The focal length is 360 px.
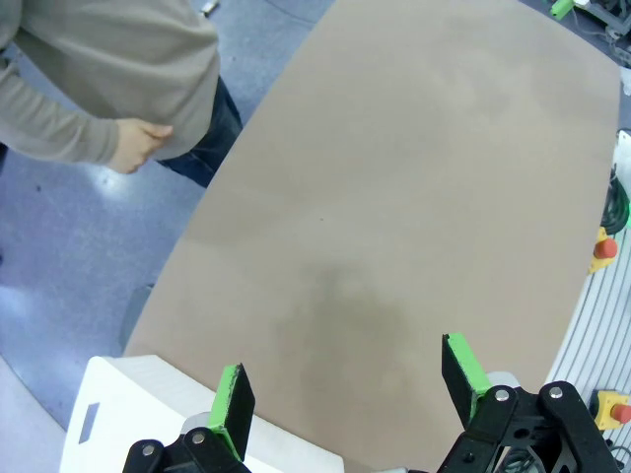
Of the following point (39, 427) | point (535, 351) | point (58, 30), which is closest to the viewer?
point (58, 30)

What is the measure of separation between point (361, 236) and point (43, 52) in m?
0.538

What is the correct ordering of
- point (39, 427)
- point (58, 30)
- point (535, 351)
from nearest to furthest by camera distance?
point (58, 30) < point (535, 351) < point (39, 427)

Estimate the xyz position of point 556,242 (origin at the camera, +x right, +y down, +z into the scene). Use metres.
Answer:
(0.375, 0.001, 0.473)

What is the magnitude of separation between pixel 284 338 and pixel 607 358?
2.220 feet

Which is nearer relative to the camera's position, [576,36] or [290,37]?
[576,36]

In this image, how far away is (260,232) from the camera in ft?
1.687

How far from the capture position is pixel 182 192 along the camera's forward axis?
61.48 inches

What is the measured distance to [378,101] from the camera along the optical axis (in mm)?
532

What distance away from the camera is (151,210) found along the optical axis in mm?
1568

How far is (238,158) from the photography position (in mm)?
536

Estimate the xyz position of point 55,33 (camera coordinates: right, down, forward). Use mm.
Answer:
(-350, -280, 329)

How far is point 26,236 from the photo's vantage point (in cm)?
166.3

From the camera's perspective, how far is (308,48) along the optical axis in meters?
0.560

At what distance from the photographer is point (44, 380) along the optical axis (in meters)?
1.503

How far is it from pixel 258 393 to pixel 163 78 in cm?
50.1

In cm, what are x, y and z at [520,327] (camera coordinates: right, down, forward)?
(30.0, 12.6, 45.9)

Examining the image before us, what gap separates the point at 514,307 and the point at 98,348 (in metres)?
1.775

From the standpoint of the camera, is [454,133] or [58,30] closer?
[58,30]

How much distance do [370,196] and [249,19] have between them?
1642 millimetres

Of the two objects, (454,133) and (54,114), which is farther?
(454,133)

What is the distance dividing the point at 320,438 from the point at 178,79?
59.2 cm

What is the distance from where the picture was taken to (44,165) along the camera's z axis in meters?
1.723
